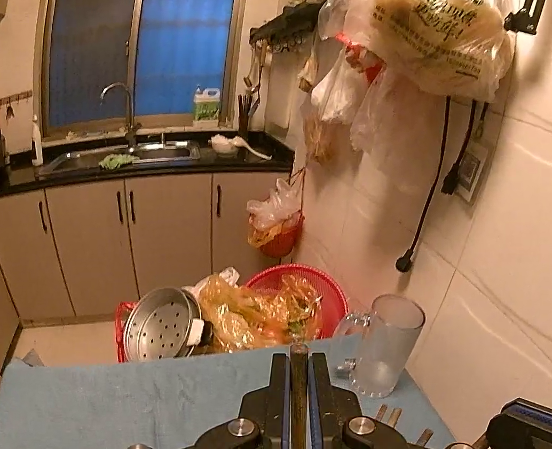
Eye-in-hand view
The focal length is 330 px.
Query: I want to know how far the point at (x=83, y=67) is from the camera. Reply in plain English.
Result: Its depth is about 146.5 centimeters.
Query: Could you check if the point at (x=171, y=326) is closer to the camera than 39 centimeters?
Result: no
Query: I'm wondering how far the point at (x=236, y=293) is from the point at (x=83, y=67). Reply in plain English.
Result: approx 158.6 centimeters
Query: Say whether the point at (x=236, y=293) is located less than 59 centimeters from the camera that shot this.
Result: no
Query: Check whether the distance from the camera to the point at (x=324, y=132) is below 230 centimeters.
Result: yes
